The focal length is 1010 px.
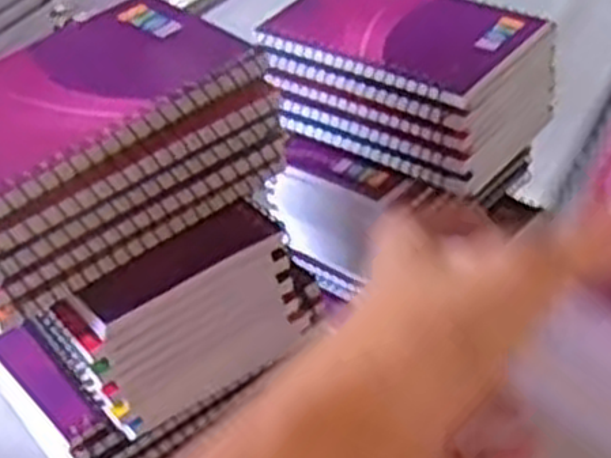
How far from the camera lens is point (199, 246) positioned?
0.400 m

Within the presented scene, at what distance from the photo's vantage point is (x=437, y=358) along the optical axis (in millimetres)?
226

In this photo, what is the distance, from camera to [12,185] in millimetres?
341

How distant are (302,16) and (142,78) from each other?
0.501 feet

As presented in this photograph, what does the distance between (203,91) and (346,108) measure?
14.1cm

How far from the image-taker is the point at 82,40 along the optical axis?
0.416 metres

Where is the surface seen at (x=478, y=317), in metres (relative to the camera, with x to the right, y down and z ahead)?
(0.040, 0.020, 0.230)

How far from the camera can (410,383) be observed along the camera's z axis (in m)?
0.224

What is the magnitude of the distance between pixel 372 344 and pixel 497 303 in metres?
0.031

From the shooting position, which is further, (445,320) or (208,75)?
(208,75)

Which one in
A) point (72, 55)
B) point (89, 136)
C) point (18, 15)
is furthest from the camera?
point (18, 15)

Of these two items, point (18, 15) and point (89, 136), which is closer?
point (89, 136)

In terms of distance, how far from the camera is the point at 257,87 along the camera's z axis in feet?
1.271

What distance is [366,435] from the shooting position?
8.67 inches

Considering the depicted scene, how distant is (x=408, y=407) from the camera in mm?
224

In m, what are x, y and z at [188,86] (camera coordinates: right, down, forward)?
(-0.043, -0.053, 0.379)

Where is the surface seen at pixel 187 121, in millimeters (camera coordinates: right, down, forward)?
(-43, -39, 371)

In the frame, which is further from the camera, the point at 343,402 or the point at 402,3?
the point at 402,3

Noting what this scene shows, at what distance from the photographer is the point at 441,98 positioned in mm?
462

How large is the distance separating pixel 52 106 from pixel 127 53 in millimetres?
45

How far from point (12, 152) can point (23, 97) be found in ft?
0.116

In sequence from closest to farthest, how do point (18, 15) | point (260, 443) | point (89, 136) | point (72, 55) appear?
point (260, 443) → point (89, 136) → point (72, 55) → point (18, 15)

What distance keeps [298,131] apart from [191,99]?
166 millimetres
